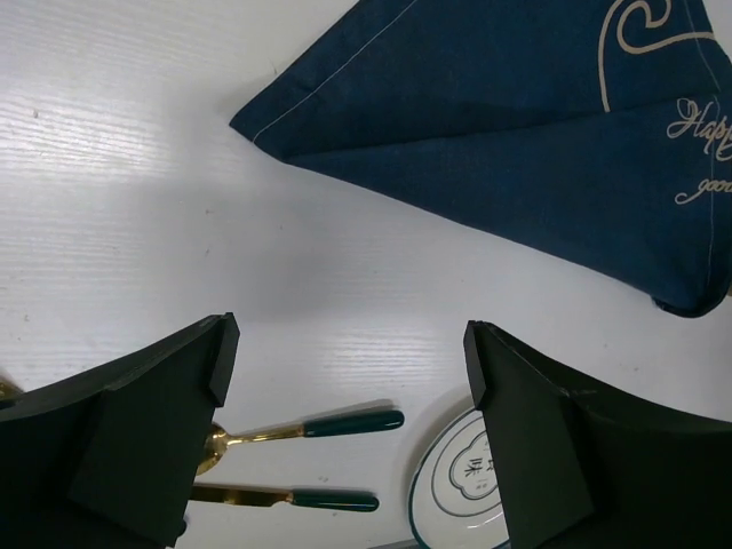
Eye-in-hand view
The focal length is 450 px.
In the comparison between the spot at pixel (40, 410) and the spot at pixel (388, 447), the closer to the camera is the spot at pixel (40, 410).
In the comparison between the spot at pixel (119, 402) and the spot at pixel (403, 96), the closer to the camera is the spot at pixel (119, 402).
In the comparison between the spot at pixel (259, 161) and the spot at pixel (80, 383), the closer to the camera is the spot at pixel (80, 383).
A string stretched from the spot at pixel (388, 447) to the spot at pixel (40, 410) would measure 13.5 inches.
